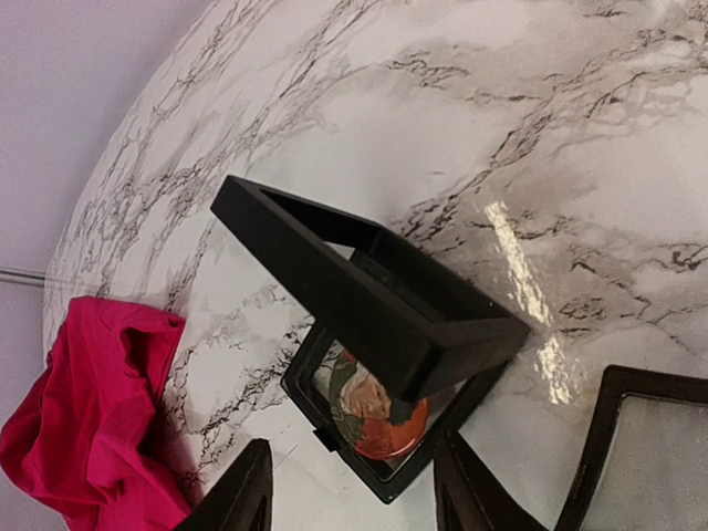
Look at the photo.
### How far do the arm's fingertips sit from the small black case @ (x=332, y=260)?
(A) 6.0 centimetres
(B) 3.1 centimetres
A

